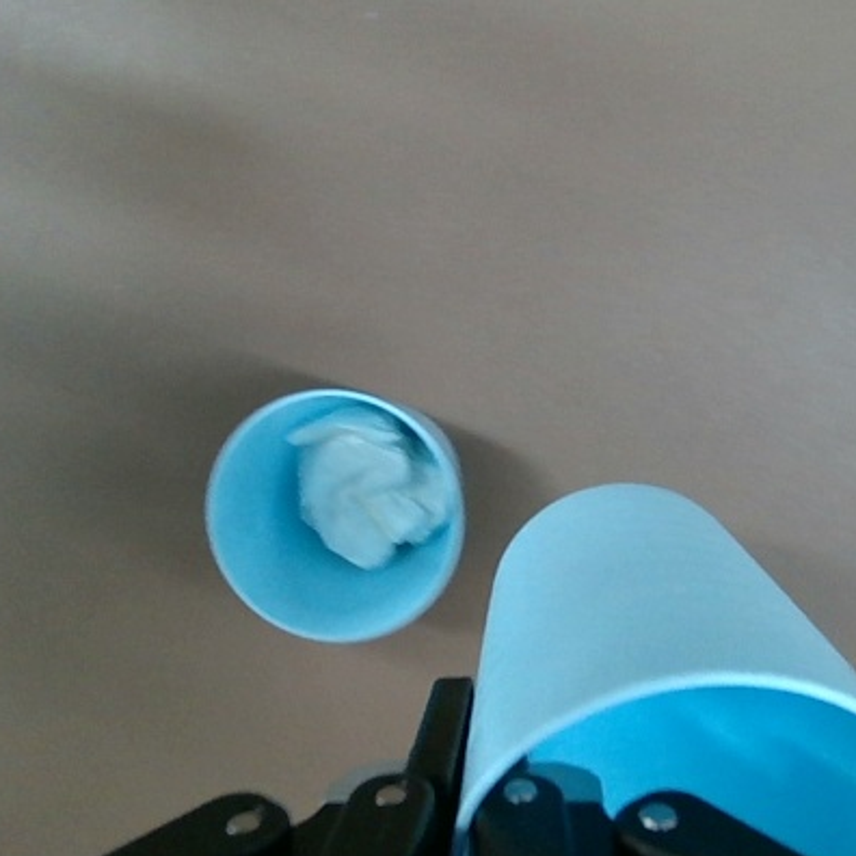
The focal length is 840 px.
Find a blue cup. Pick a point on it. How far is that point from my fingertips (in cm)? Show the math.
Where the fingertips would meet: at (479, 720), depth ≈ 16.4 cm
Blue cup: at (297, 584), depth ≈ 28.2 cm
Ahead = object depth - fingertip depth = 28.2 - 16.4 = 11.8 cm
Right of the fingertips ≈ -6.9 cm
Down from the fingertips ≈ -0.3 cm
Distance = √(ahead² + right² + down²) = √(11.8² + (-6.9)² + (-0.3)²) = 13.7 cm
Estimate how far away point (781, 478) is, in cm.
32.5
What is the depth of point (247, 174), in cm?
32.1
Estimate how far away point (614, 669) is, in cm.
11.8
